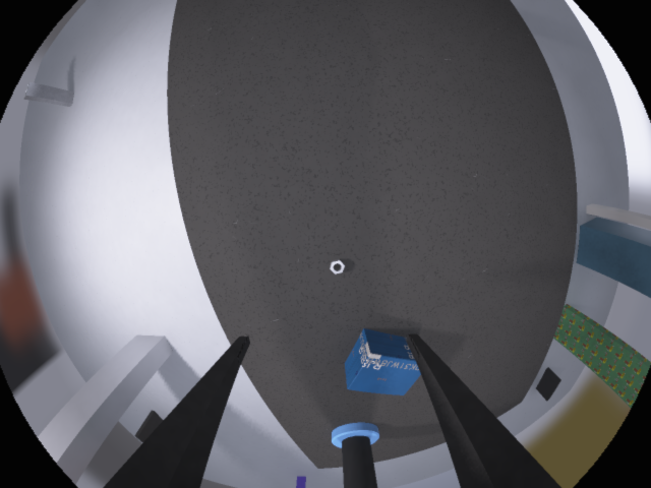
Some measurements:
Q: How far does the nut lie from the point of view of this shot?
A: about 215 mm
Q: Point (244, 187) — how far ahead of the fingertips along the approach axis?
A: about 126 mm
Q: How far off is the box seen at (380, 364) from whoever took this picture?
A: about 195 mm
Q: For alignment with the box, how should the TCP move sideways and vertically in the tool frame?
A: right 56 mm, down 99 mm
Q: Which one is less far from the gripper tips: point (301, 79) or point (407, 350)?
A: point (407, 350)
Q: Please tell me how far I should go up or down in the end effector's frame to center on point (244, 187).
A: up 75 mm
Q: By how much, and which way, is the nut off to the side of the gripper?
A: right 12 mm
